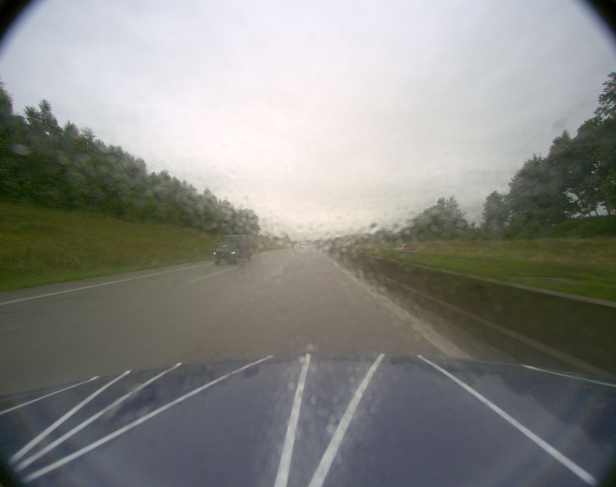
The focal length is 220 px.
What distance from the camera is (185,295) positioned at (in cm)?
751

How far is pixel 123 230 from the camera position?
83.2 ft

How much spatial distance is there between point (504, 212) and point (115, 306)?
2627 inches

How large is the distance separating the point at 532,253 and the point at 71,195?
5168 centimetres

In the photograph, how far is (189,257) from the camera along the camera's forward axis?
27361mm

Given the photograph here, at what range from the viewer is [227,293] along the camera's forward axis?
7.72m

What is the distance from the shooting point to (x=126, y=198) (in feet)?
101

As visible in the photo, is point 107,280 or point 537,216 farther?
point 537,216

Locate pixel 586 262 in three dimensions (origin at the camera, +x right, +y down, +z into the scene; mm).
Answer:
(21803, 1330, 17014)

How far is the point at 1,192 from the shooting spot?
61.6 ft

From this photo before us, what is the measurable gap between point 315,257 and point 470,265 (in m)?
18.9

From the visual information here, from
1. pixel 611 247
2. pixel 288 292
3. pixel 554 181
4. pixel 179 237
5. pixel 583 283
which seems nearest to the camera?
pixel 583 283

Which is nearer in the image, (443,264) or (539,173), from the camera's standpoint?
(443,264)

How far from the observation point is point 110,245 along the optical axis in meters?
19.7

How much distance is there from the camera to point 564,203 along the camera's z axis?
4092 centimetres

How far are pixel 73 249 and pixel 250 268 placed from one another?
44.4 ft

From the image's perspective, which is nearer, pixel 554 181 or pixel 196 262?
pixel 196 262

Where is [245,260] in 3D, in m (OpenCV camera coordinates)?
(-6.91, 1.61, 23.30)

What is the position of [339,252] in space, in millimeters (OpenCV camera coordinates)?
(2870, 649, 20178)

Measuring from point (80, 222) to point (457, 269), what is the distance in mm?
32215

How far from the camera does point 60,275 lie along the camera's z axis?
1336 centimetres

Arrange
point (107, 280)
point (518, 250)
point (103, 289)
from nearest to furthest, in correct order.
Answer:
1. point (103, 289)
2. point (107, 280)
3. point (518, 250)

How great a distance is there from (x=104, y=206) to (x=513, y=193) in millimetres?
70836
